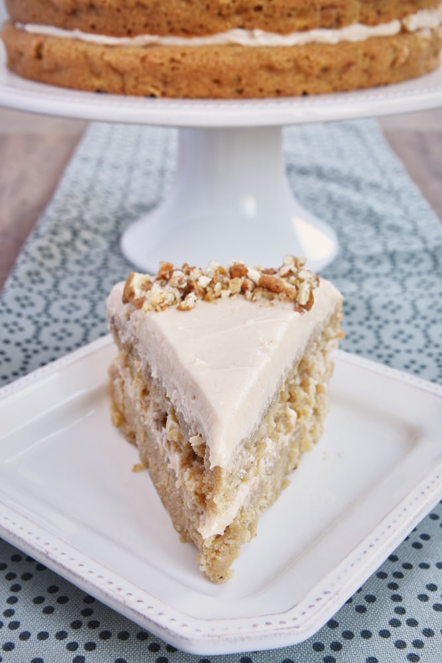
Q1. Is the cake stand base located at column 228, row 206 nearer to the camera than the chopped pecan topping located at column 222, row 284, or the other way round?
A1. The chopped pecan topping

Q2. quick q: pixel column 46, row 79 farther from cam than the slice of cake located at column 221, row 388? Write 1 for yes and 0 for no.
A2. 1

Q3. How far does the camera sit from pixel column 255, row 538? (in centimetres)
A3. ~43.1 centimetres

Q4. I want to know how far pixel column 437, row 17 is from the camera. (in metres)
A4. ~0.598 metres

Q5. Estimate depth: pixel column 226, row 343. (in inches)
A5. ~17.1 inches

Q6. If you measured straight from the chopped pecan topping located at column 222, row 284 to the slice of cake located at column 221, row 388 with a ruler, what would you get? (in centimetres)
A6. ~6.9 centimetres

